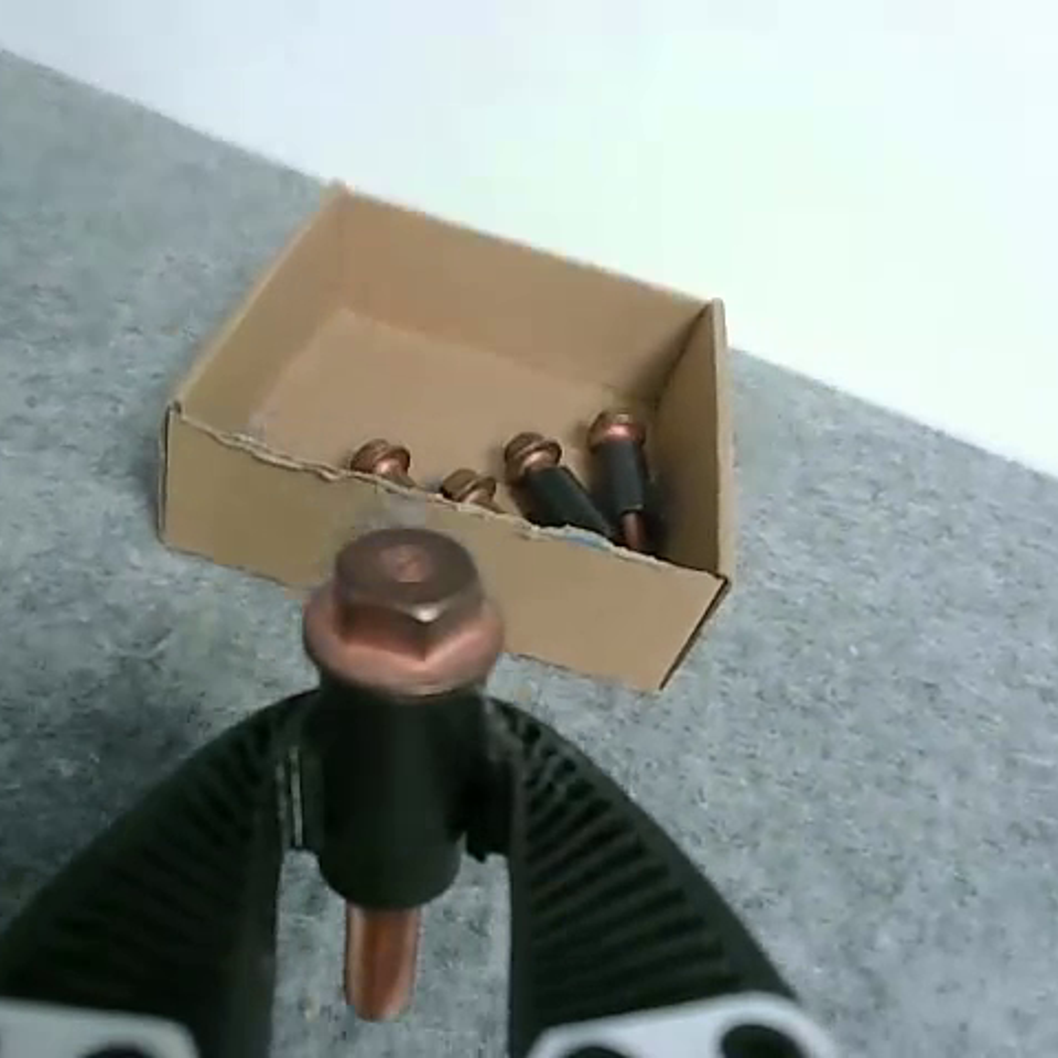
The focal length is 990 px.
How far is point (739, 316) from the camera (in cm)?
44.8
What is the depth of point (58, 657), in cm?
25.0
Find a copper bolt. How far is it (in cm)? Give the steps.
Position in the image: (477, 483)
Edge pixels: (443, 480), (495, 493)
Apparent size = sqrt((495 - 443)^2 + (493 - 480)^2) = 54 px
Actual size ≈ 1.7 cm
Distance from the camera = focal length * actual size / apparent size = 990 * 1.7 / 54 = 31.2 cm
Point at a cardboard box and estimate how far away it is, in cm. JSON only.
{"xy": [433, 336], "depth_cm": 39.5}
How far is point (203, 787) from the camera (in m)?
0.10
